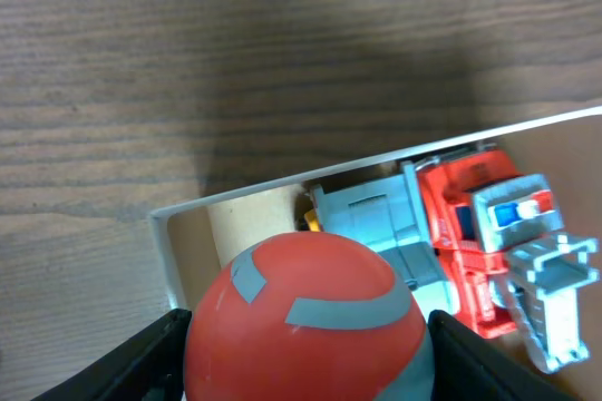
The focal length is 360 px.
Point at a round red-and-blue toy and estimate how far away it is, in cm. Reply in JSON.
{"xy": [309, 332], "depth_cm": 7.4}
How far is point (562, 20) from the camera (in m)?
0.243
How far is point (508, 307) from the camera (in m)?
0.171
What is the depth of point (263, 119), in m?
0.220
